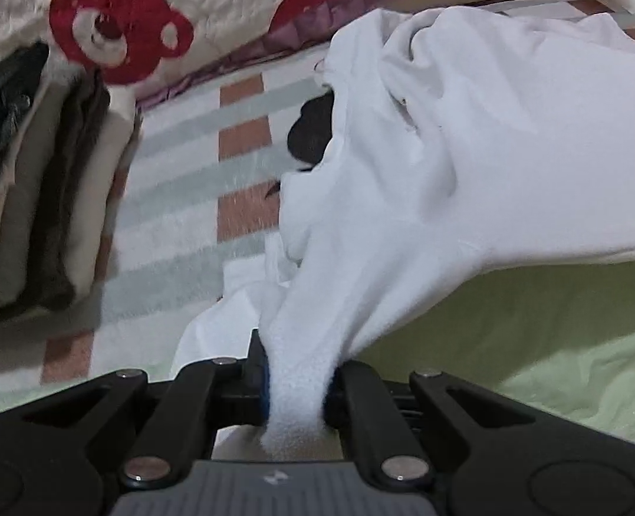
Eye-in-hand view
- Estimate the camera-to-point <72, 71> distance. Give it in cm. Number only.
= 49.5
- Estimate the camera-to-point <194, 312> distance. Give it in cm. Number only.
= 38.6
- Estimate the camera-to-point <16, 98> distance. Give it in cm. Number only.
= 34.7
